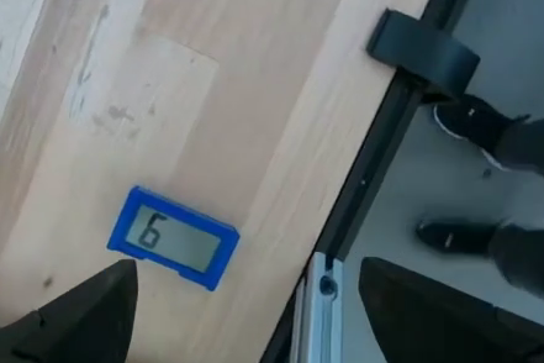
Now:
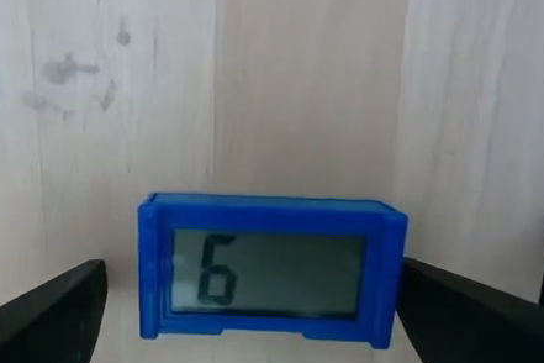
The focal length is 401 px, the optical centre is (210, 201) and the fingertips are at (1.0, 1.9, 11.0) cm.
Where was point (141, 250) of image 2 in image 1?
[123, 209]
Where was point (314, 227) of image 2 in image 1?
[201, 226]
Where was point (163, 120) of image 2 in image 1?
[154, 153]
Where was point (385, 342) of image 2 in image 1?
[213, 289]
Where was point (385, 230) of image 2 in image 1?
[230, 238]
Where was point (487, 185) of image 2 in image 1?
[283, 239]
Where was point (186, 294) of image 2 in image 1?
[134, 236]
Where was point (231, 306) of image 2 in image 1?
[152, 249]
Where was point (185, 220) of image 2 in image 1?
[147, 202]
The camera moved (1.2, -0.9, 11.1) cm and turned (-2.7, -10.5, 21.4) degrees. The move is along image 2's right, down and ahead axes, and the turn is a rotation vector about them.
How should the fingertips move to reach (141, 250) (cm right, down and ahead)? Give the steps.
In image 1: (123, 209)
Lens distortion: small
With the camera's turn undone = (123, 209) rotated by (2.7, 10.5, -21.4) degrees = (201, 208)
Parallax in x = 201 - 141 = 60 px
Pixels from centre = 201 - 210 = -9 px
Depth = (focal length × move right - pixels from centre × move ahead) / parallax = (401 × 1.2 - (-9) × 11.1) / 60 = (481.2 - (-99.9)) / 60 = 581.1 / 60 = 9.7 cm
Right of the camera = (x - centre x) × depth / focal length = (141 - 210) × 9.7 / 401 = -1.7 cm
Down from the camera = (y - centre y) × depth / focal length = (250 - 201) × 9.7 / 401 = 1.2 cm
From the fingertips = (right, down, depth) - fingertips = (-1.7, 1.2, 9.7) - (1.0, 1.9, 11.0) = (-2.7, -0.7, -1.3) cm
Would closing now pinch that exact spot? maybe
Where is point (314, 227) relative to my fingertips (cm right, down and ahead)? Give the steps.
In image 1: (201, 226)
Lens distortion: small
With the camera's turn undone = (201, 226) rotated by (2.7, 10.5, -21.4) degrees = (280, 196)
Parallax in x = 280 - 314 = -34 px
Pixels from centre = 280 - 210 = 70 px
Depth = (focal length × move right - pixels from centre × move ahead) / parallax = (401 × 1.2 - 70 × 11.1) / (-34) = (481.2 - 777) / (-34) = -295.8 / (-34) = 8.7 cm
Right of the camera = (x - centre x) × depth / focal length = (314 - 210) × 8.7 / 401 = 2.3 cm
Down from the camera = (y - centre y) × depth / focal length = (227 - 201) × 8.7 / 401 = 0.6 cm
From the fingertips = (right, down, depth) - fingertips = (2.3, 0.6, 8.7) - (1.0, 1.9, 11.0) = (1.3, -1.3, -2.3) cm
Would closing now pinch that exact spot? no
